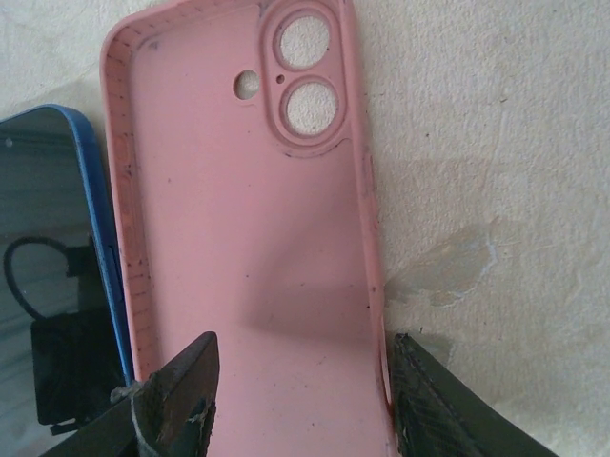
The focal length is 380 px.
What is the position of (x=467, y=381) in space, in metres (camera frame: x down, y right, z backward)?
(0.038, 0.041, -0.092)

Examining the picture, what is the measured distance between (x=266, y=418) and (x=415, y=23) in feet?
0.375

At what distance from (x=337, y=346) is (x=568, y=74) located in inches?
3.33

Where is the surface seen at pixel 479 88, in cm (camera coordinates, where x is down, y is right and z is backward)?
(-3.2, 4.2, -8.7)

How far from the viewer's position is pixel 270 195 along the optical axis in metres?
0.105

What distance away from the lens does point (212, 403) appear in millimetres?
91

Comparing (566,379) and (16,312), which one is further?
(16,312)

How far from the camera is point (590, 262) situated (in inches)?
3.27

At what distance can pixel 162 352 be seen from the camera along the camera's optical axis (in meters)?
0.119

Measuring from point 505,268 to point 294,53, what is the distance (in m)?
0.076

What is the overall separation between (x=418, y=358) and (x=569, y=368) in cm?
3.8

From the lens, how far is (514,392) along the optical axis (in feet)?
0.293

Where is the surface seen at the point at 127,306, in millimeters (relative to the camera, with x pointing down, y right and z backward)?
(24, -53, -114)

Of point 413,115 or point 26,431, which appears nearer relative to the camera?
point 413,115

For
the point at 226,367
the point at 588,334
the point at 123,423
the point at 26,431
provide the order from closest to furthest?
the point at 123,423 < the point at 588,334 < the point at 226,367 < the point at 26,431

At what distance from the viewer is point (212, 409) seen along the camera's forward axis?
0.090 metres

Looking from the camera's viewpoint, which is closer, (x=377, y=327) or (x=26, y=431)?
(x=377, y=327)

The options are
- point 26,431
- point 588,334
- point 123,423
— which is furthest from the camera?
point 26,431

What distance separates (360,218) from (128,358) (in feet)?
0.274

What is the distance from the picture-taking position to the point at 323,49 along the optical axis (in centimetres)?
9.8

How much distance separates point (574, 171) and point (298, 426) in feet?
0.314

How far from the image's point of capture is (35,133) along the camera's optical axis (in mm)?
117

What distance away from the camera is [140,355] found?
0.115 meters
